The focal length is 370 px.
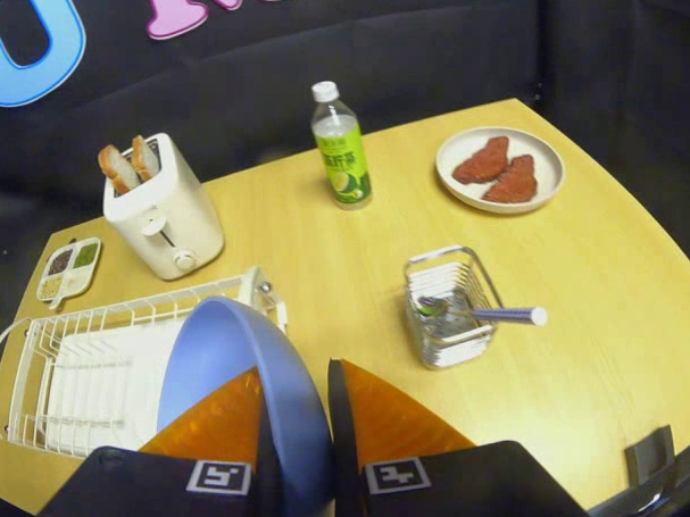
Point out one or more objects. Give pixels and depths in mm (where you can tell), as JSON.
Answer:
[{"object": "dish rack", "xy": [83, 372], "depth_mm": 424}, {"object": "blue plate", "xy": [237, 364]}, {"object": "tabletop", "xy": [595, 327], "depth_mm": 353}, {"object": "basket", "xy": [447, 309], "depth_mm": 411}]

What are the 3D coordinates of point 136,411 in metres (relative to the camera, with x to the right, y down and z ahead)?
(-0.254, 0.235, 0.383)

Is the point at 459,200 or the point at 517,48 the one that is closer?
the point at 459,200

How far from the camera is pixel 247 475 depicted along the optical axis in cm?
6.9

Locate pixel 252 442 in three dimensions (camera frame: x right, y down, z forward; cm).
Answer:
(-2.3, 5.9, 8.8)

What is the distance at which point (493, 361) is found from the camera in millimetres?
369

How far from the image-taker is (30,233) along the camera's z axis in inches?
28.23

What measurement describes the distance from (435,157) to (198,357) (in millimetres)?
538

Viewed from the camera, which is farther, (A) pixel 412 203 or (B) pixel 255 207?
(B) pixel 255 207

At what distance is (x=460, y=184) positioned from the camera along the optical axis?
54.4cm

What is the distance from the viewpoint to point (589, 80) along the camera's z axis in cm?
67.5

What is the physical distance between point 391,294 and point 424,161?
29.2 centimetres

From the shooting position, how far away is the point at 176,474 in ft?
0.211

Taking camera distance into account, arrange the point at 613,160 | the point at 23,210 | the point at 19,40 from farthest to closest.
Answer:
the point at 613,160 > the point at 23,210 > the point at 19,40

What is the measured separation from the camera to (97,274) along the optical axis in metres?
0.577

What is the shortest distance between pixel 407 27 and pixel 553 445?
817mm

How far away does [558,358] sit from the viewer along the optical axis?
0.347 metres

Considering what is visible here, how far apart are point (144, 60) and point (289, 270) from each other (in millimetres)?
503
